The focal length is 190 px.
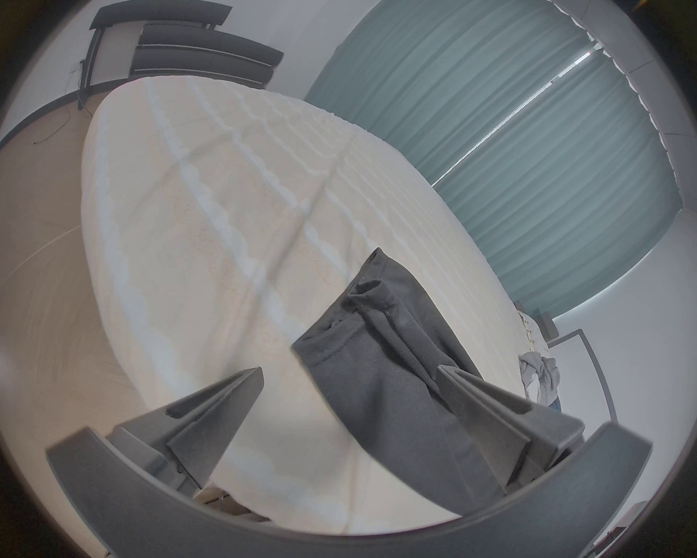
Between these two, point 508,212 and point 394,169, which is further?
point 508,212

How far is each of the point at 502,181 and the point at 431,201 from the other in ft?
3.144

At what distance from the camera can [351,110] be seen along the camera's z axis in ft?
4.505

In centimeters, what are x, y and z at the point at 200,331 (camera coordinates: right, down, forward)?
(-8.1, 2.9, 8.6)

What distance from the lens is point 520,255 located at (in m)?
1.194

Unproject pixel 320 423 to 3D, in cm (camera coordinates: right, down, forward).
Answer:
(-1.6, 8.8, 9.7)

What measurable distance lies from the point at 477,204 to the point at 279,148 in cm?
155.1

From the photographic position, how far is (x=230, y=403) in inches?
2.43

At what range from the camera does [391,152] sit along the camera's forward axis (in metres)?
0.808

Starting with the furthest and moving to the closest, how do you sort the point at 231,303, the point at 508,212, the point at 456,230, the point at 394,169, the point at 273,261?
the point at 508,212 > the point at 456,230 > the point at 394,169 > the point at 273,261 > the point at 231,303

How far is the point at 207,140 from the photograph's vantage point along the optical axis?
0.480ft

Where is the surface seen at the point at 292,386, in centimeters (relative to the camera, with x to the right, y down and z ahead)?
(-3.2, 6.3, 10.0)

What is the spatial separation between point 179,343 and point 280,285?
0.244 feet

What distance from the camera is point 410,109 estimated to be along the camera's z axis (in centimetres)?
113.6

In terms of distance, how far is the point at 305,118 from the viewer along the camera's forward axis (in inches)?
14.07

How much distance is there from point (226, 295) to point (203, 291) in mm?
14

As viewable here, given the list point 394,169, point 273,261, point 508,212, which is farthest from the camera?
point 508,212

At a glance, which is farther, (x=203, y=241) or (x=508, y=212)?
(x=508, y=212)

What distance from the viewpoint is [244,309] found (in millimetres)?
106

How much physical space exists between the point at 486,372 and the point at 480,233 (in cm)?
143.7

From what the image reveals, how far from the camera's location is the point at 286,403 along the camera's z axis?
0.093m

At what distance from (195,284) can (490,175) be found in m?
1.698

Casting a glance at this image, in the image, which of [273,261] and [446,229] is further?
[446,229]
